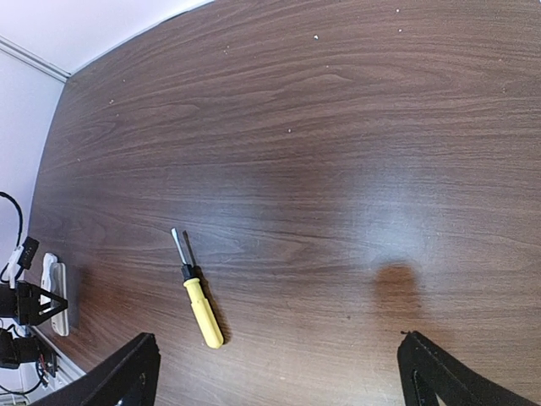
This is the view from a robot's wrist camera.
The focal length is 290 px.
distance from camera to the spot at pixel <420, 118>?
approx. 25.3 cm
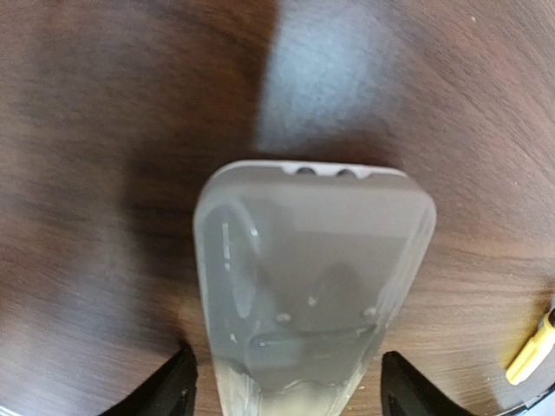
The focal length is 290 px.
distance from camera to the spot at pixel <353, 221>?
approx. 4.9 cm
